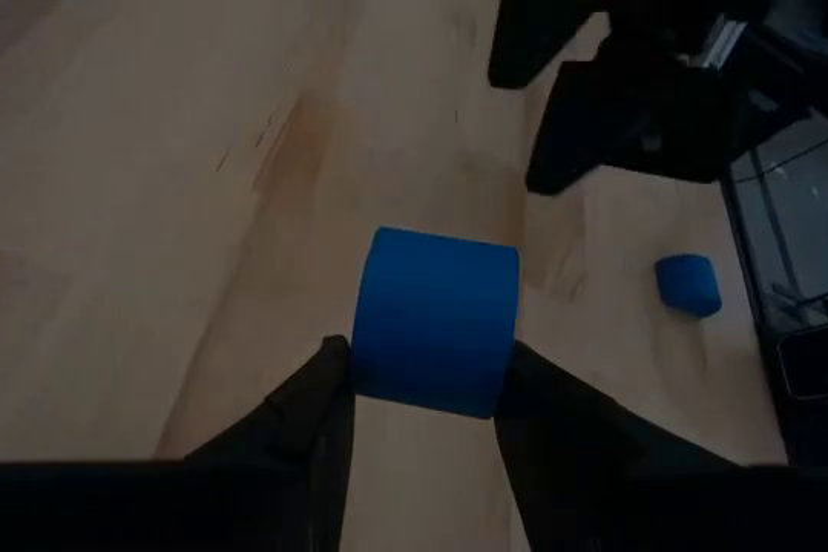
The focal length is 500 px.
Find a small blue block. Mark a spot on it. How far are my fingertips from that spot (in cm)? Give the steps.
Where the fingertips would meet: pixel (430, 368), depth ≈ 11.0 cm
Small blue block: pixel (684, 270), depth ≈ 30.0 cm
Forward = object depth - fingertip depth = 30.0 - 11.0 = 19.0 cm
Right of the fingertips ≈ 17.3 cm
Down from the fingertips ≈ -2.5 cm
Total distance = √(forward² + right² + down²) = √(19.0² + 17.3² + (-2.5)²) = 25.8 cm
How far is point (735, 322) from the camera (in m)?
0.327
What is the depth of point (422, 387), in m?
0.094
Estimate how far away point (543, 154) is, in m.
0.167
